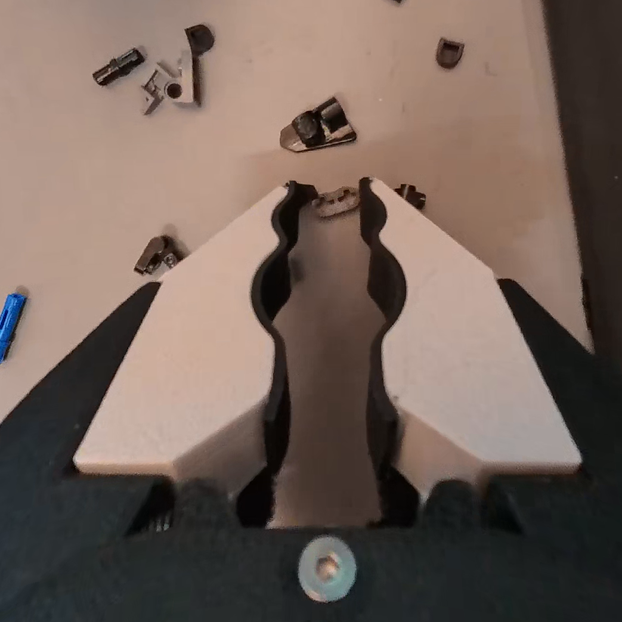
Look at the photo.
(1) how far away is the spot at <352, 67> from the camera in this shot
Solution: 141 millimeters.
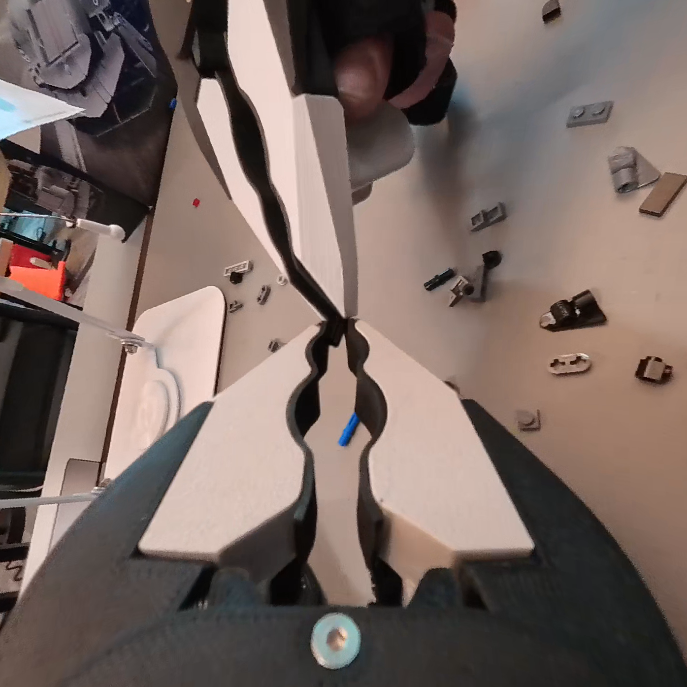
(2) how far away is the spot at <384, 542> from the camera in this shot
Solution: 69 millimeters.
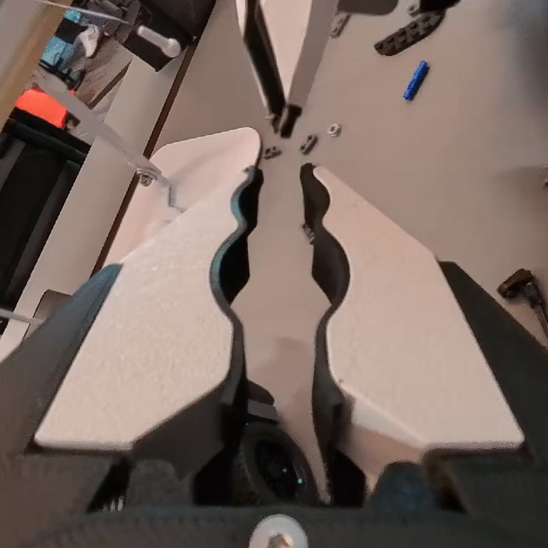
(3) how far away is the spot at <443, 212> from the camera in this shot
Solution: 223 millimeters.
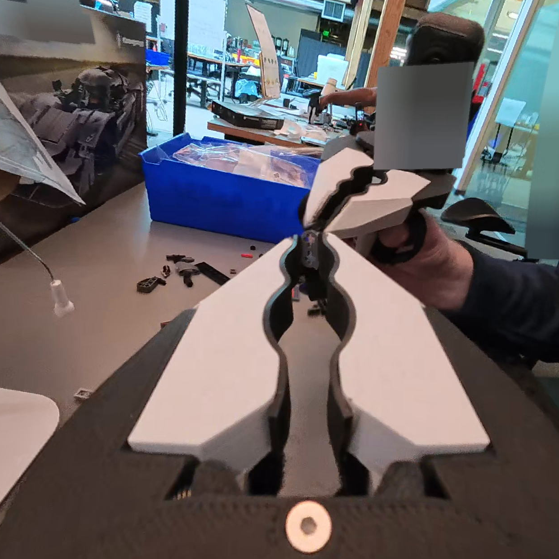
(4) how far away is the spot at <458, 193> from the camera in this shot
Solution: 3986 millimeters.
